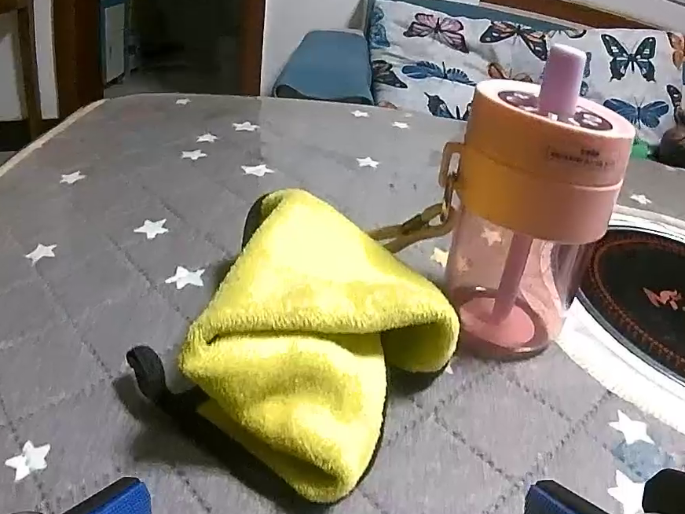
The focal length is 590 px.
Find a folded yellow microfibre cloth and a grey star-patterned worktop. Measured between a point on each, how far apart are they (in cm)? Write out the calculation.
Folded yellow microfibre cloth: pixel (313, 331), depth ≈ 22.6 cm
Grey star-patterned worktop: pixel (21, 306), depth ≈ 30.1 cm
Gap in the image plane ≈ 17.5 cm
Depth gap = 30.1 - 22.6 = 7.5 cm
Total distance = √(gap in the image plane² + depth gap²) = √(17.5² + 7.5²) = 19.0 cm
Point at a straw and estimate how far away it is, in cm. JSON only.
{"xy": [514, 276], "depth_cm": 27.5}
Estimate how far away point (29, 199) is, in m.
0.408
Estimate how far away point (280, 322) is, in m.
0.215
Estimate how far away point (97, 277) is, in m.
0.330
